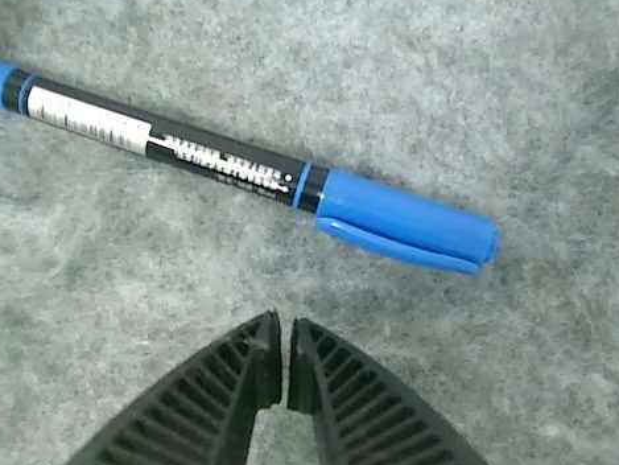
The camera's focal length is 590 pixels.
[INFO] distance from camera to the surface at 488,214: 13.8 centimeters
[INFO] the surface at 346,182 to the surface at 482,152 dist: 3.7 centimeters
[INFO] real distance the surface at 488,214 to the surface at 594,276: 2.8 centimeters
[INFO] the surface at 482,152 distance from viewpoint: 13.9 centimeters
